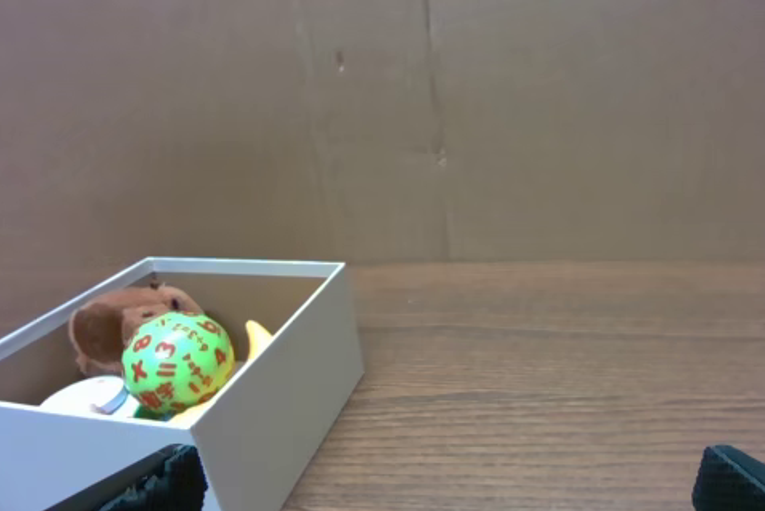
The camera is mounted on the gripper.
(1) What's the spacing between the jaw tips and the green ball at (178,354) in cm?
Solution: 26.9
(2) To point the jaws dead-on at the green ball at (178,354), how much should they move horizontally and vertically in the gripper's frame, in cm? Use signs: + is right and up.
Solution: (-16.1, -9.6)
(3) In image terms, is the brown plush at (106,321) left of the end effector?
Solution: yes
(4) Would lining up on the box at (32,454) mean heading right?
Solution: no
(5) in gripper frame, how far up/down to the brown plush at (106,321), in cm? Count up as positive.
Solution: -9.7
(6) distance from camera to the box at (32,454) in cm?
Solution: 27.3
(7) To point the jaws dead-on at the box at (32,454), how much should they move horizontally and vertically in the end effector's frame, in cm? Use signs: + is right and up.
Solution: (-21.8, -12.4)
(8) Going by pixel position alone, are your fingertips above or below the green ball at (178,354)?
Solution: below
